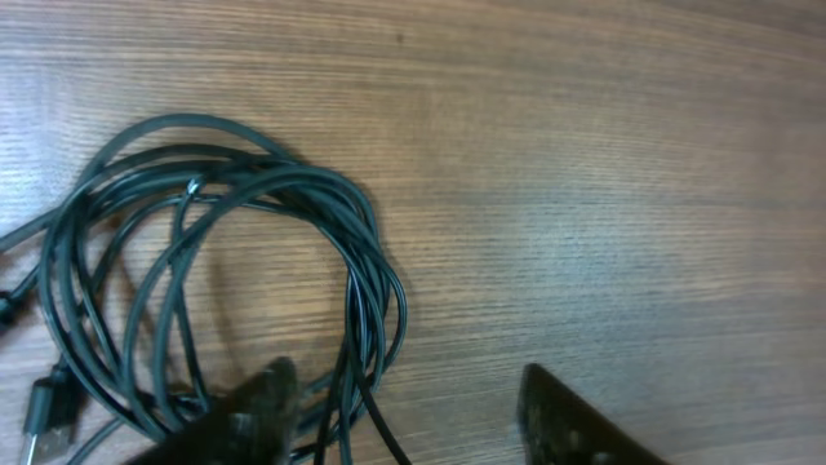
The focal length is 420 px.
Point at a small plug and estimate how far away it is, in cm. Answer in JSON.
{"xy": [56, 395], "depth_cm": 13.4}
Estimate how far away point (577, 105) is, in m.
0.199
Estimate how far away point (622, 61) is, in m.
0.205
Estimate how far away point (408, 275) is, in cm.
17.7
